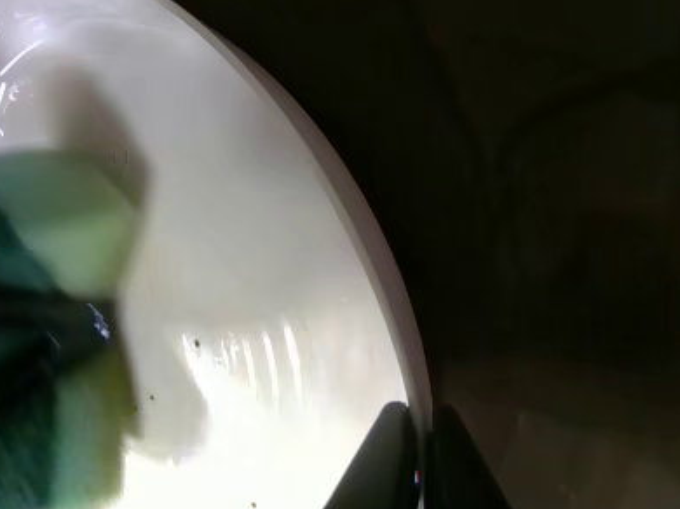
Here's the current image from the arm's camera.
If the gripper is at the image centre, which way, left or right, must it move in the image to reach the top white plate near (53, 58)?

left

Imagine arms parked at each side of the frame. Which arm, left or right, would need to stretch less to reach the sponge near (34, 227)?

left

